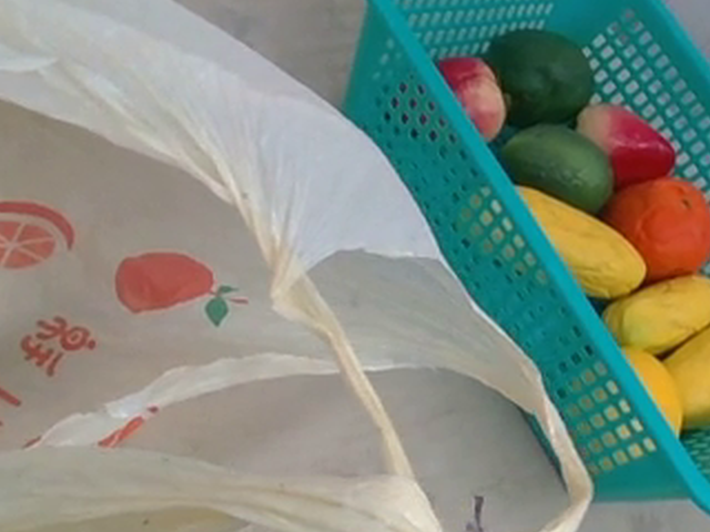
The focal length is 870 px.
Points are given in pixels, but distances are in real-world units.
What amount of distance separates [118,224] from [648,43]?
0.389 meters

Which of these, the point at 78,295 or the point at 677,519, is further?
the point at 677,519

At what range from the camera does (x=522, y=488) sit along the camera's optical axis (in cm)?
45.7

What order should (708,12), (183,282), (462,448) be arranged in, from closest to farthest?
(183,282), (462,448), (708,12)

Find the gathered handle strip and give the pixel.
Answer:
(180, 522)

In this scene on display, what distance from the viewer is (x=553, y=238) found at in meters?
0.499

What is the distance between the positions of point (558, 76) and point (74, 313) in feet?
1.133

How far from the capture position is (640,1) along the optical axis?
593 mm

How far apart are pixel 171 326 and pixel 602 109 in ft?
1.100

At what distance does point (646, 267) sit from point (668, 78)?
14.3cm

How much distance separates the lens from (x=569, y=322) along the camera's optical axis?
411mm

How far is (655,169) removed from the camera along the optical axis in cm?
57.3

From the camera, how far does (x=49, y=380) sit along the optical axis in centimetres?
37.2

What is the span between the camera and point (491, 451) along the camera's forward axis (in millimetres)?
461

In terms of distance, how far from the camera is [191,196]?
45.0 cm

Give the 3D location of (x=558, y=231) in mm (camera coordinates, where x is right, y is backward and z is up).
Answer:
(120, -502, 20)

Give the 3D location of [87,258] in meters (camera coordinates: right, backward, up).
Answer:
(-0.120, -0.405, 0.003)

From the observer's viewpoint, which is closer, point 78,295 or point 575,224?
point 78,295
